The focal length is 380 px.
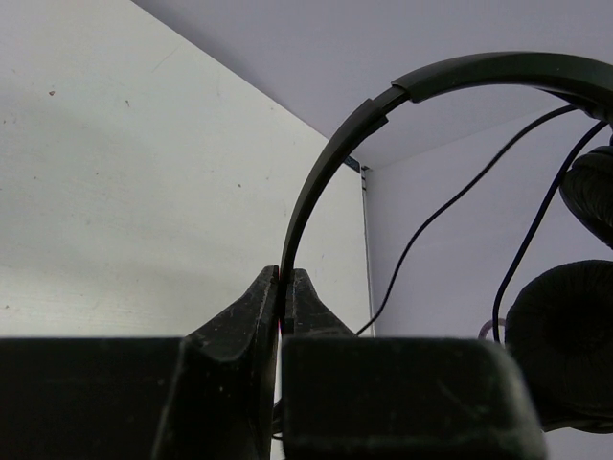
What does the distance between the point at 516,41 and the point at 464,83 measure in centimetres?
66.9

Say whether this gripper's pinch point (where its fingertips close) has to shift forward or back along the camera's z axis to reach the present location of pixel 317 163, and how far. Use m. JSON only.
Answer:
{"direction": "back", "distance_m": 0.034}

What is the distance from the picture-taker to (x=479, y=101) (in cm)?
75.9

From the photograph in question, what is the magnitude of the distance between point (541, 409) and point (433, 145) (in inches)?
32.76

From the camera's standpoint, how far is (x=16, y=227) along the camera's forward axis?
38.1cm

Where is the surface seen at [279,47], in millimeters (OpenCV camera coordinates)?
(-34, -317, 637)

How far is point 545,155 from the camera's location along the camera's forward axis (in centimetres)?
75.1

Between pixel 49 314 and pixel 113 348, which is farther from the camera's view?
pixel 49 314

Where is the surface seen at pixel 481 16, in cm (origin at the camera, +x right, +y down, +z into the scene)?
(28.2, -33.5, 57.5)

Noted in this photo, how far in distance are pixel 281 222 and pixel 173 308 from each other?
26.5 cm

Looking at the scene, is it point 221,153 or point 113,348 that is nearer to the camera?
point 113,348

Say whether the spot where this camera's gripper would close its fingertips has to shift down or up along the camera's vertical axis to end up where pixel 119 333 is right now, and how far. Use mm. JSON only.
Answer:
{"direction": "down", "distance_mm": 99}

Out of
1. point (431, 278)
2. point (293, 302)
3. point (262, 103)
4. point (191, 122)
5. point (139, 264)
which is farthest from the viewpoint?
point (431, 278)

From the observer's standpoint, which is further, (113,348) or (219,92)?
(219,92)

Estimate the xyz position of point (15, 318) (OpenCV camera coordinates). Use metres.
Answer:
(-0.277, 0.083, 0.363)

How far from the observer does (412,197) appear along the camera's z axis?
92.7 cm

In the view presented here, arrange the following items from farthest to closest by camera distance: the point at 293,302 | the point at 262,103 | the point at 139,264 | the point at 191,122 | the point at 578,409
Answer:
the point at 262,103 > the point at 191,122 > the point at 139,264 > the point at 578,409 > the point at 293,302

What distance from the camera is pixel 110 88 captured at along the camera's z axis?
493mm

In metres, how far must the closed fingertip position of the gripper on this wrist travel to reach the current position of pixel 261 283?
0.027

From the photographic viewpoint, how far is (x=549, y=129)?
756 millimetres

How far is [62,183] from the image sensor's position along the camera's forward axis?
42.3cm

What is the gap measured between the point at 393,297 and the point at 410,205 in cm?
22.8

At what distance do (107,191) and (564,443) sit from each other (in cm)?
79.7

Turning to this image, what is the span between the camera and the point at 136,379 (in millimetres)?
32

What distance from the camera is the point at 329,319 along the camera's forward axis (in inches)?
3.62

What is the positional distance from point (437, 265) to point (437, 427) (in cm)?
86.6

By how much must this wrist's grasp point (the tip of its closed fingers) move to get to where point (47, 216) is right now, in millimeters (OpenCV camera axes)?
(-268, -36, 255)
